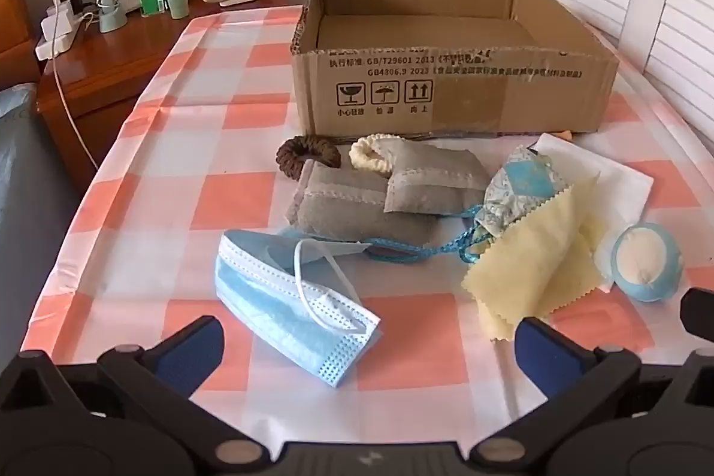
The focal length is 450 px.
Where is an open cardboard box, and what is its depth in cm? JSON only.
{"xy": [453, 82], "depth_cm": 31.1}
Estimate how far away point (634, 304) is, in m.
0.233
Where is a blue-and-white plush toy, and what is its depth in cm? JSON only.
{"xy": [642, 259], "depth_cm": 21.7}
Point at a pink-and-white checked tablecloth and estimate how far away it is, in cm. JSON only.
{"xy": [208, 184], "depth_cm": 31.6}
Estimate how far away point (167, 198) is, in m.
0.305
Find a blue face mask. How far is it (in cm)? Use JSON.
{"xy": [295, 301], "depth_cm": 20.5}
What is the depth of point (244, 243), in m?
0.204
